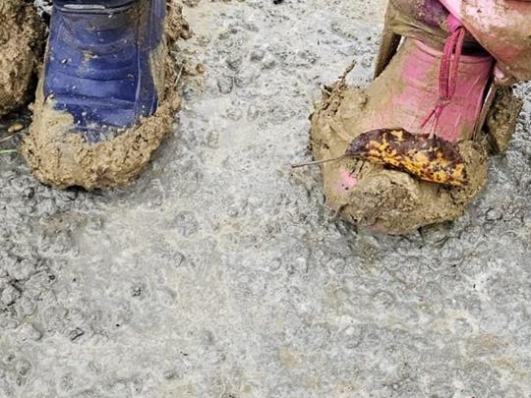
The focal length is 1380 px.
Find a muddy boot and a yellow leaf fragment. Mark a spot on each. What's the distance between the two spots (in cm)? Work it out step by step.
Muddy boot: at (415, 106), depth ≈ 87.2 cm
Yellow leaf fragment: at (411, 154), depth ≈ 86.5 cm
Difference in the image plane ≈ 3.0 cm
Depth difference = 87.2 − 86.5 = 0.7 cm
Distance = √(difference in the image plane² + depth difference²) = √(3.0² + 0.7²) = 3.1 cm
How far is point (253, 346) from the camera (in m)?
0.839
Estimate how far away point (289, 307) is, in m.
0.857
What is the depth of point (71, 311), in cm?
84.6
